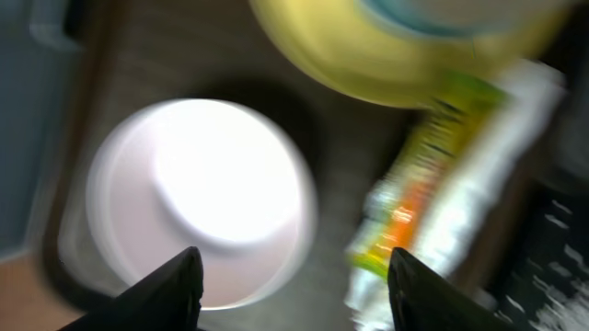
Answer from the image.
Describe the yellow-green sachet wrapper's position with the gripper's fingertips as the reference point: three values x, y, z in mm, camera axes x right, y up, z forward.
(80, 28, 85)
